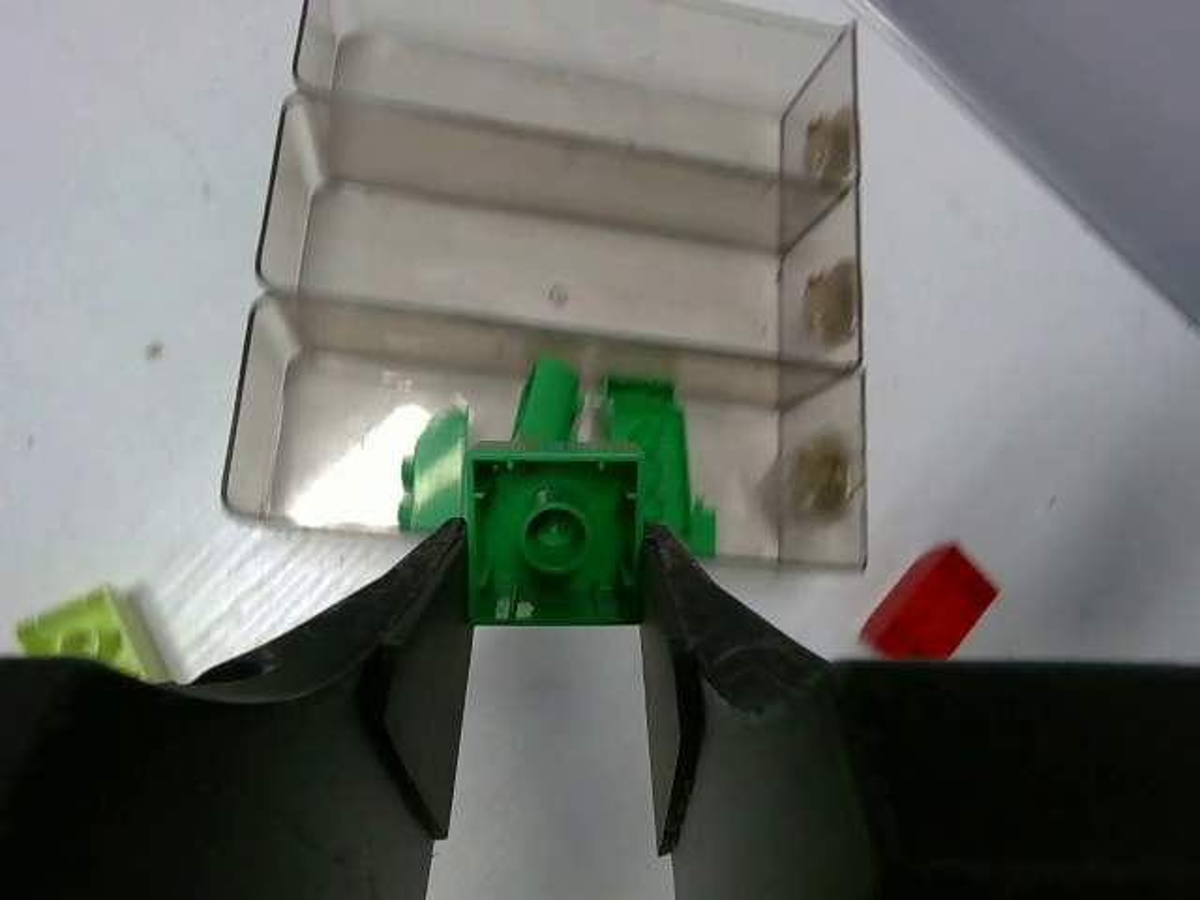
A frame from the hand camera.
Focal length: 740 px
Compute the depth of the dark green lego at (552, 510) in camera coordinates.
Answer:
13.7 cm.
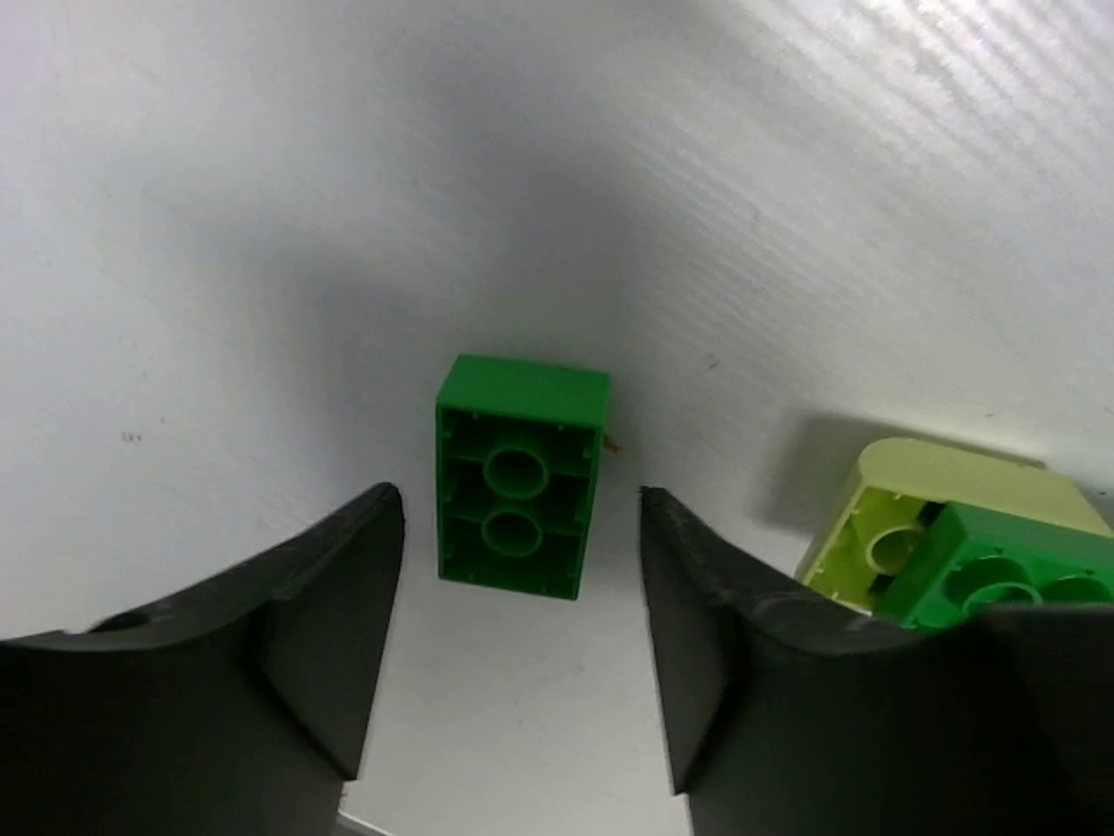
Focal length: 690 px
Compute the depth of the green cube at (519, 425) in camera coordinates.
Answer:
13.3 cm.
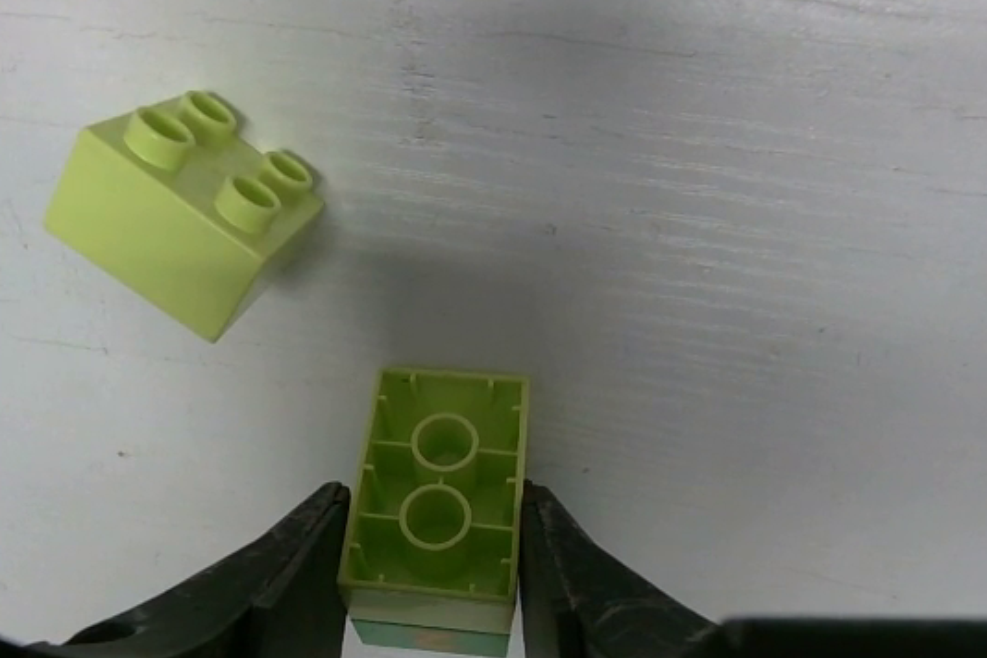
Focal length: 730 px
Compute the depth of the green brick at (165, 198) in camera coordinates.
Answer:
10.8 cm.
